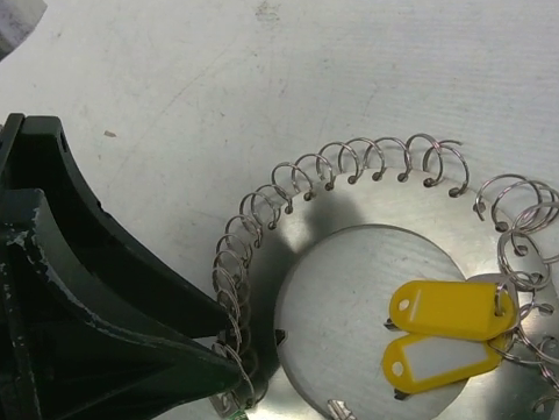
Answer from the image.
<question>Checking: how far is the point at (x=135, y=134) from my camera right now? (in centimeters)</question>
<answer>28.2 centimeters</answer>
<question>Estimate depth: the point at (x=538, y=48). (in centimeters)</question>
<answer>18.8 centimeters</answer>
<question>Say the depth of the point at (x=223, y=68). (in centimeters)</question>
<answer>26.1 centimeters</answer>
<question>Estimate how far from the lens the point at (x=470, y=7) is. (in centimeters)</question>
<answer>20.4 centimeters</answer>
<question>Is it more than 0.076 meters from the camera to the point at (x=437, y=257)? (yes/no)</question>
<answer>yes</answer>
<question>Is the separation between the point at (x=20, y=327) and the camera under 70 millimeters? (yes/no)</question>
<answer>no</answer>
